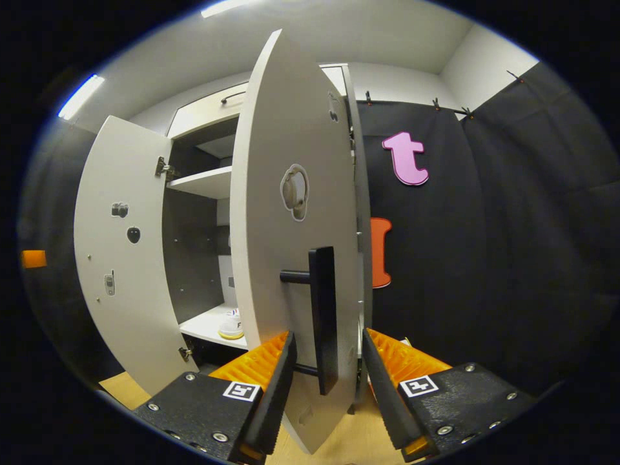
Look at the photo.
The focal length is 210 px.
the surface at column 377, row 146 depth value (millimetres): 738
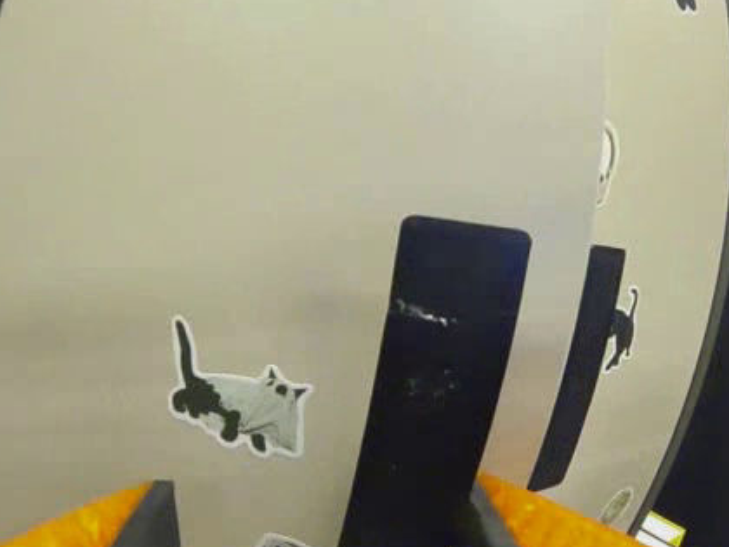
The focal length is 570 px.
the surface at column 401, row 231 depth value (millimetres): 135
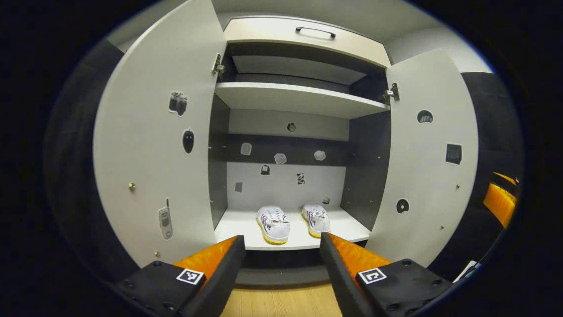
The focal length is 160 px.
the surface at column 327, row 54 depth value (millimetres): 345
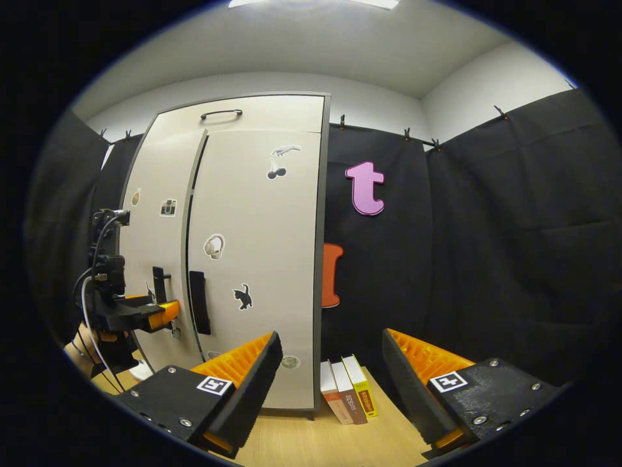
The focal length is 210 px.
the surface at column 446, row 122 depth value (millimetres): 1302
